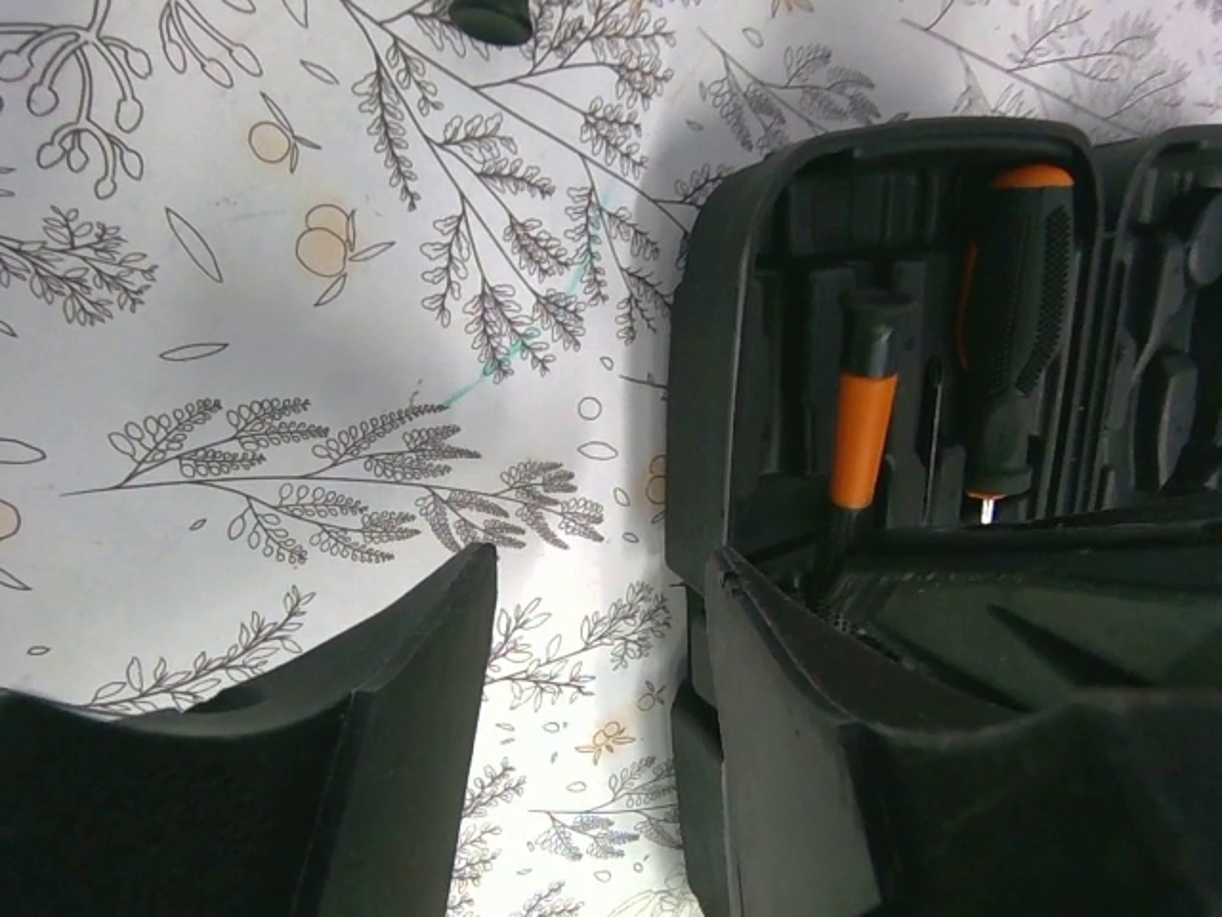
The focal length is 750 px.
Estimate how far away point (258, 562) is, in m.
0.149
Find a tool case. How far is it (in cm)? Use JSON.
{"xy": [871, 209], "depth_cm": 20.2}
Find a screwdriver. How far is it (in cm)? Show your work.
Location: (1020, 256)
Edges: (959, 335), (1055, 350)
Size in the image = sqrt((1055 - 959)**2 + (350 - 335)**2) = 97 px
Real size ~ 2.7 cm
Distance from the camera = focal length * real size / size in the image = 750 * 2.7 / 97 = 20.9 cm
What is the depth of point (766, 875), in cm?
9.1
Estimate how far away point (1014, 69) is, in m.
0.230
